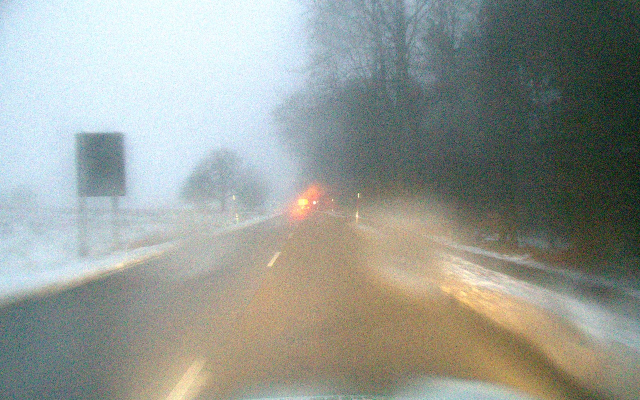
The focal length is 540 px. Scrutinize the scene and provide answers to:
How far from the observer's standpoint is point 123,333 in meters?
6.79

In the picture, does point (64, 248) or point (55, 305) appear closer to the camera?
point (55, 305)

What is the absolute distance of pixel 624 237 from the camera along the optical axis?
15.2 meters

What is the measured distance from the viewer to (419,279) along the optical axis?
1117 cm

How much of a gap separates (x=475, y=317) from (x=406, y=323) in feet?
3.63

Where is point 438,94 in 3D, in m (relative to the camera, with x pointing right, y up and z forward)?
(5.36, 4.58, 25.40)

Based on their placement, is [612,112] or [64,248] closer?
[612,112]

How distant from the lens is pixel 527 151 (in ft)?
45.4

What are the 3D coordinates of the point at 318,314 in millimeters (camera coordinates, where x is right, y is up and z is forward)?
(-93, -1600, 7706)

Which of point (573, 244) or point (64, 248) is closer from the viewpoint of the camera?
point (573, 244)

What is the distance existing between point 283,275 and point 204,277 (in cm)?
167

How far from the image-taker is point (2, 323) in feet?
23.9

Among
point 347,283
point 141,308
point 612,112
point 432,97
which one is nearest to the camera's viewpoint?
point 141,308

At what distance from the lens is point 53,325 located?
22.5ft

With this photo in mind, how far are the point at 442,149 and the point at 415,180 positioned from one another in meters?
10.7

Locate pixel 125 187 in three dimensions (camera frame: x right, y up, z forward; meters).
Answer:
(-6.53, 0.30, 17.58)

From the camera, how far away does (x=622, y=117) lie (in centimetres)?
1163

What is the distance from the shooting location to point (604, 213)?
13.3 m

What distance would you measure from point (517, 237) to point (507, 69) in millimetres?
14248

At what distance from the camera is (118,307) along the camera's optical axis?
26.7ft

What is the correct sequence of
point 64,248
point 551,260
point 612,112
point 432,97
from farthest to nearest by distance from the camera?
point 432,97 > point 64,248 > point 551,260 > point 612,112

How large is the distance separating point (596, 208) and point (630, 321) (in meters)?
6.98

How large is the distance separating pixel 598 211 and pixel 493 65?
4.59 metres
